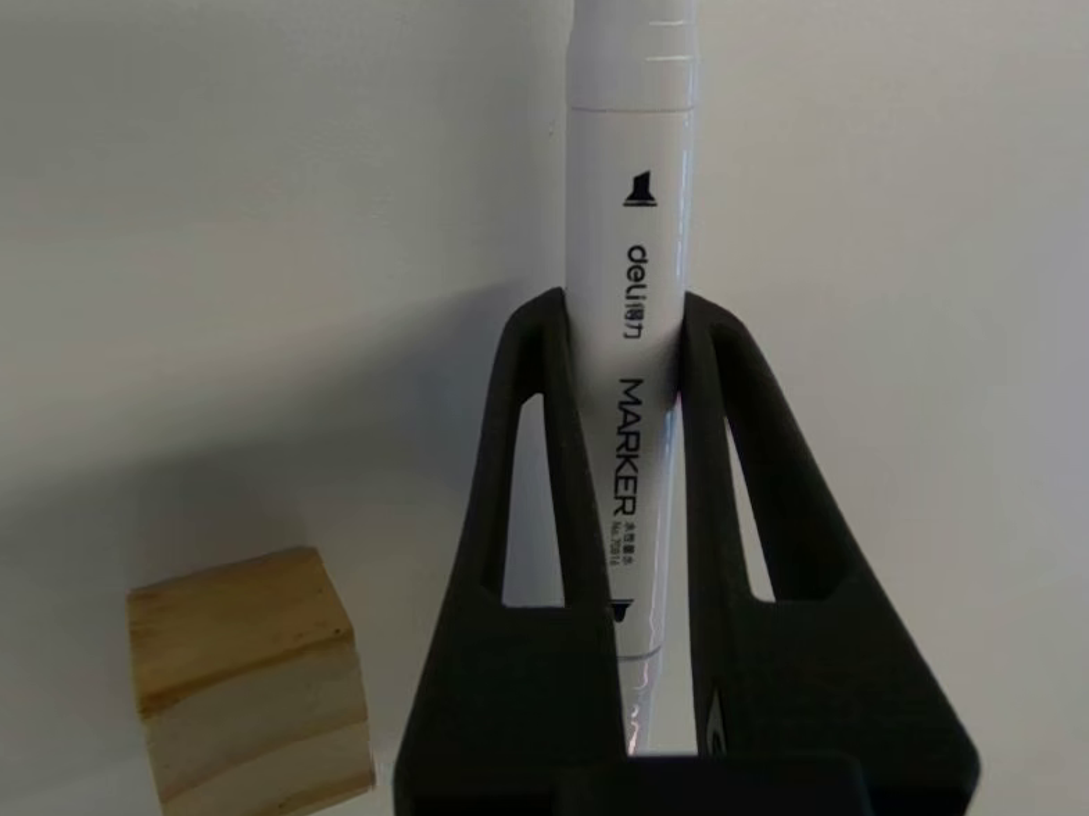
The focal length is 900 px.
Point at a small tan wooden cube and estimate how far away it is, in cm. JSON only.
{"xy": [244, 655], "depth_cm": 10.8}
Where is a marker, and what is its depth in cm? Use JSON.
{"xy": [633, 42], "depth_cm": 10.2}
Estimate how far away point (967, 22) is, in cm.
16.3
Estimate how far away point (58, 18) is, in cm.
10.0
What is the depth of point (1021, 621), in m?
0.220
